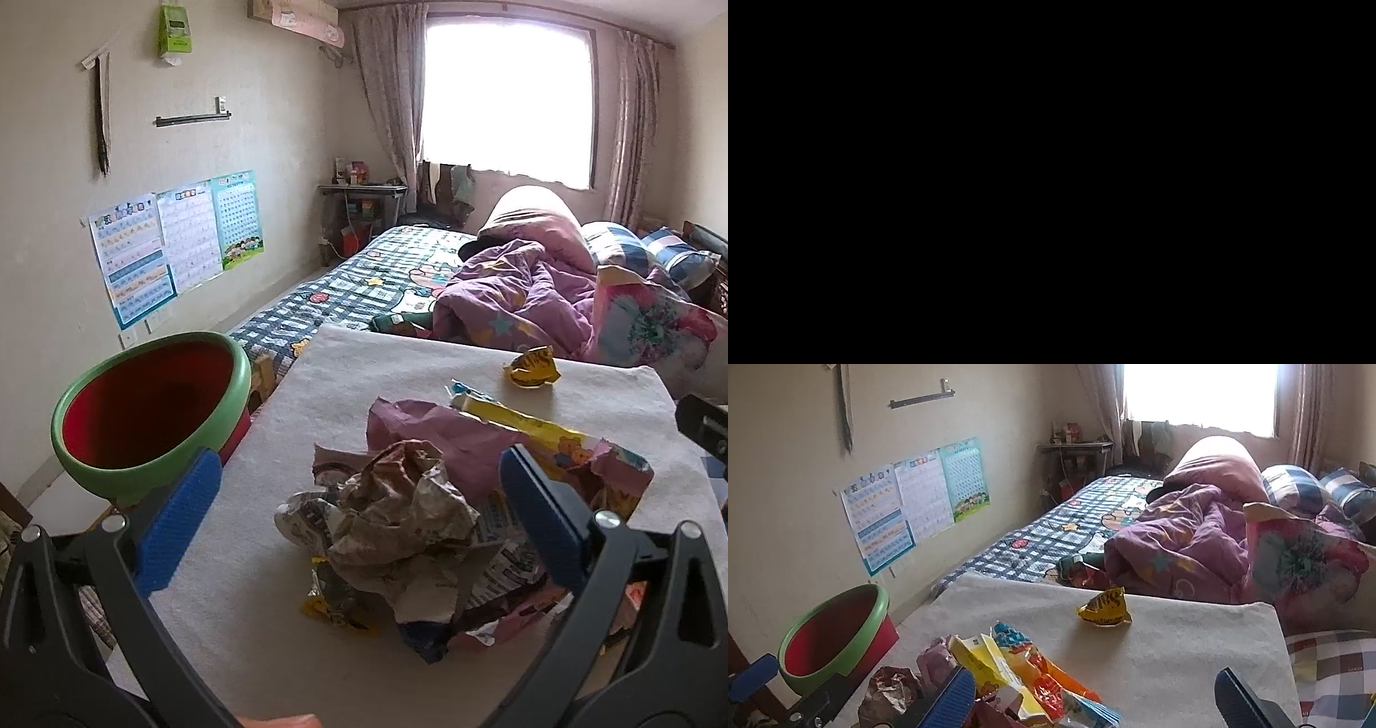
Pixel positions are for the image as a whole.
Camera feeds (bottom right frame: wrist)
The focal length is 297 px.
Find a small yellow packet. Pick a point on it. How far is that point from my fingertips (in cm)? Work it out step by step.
Where the fingertips would meet: at (1098, 670), depth ≈ 12.9 cm
Small yellow packet: at (1106, 610), depth ≈ 37.0 cm
Ahead = object depth − fingertip depth = 37.0 − 12.9 = 24.1 cm
Right of the fingertips ≈ 1.1 cm
Down from the fingertips ≈ -1.1 cm
Straight-line distance = √(ahead² + right² + down²) = √(24.1² + 1.1² + (-1.1)²) = 24.2 cm
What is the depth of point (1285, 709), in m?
0.255
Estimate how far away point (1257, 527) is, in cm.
67.2
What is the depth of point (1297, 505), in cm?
128.2
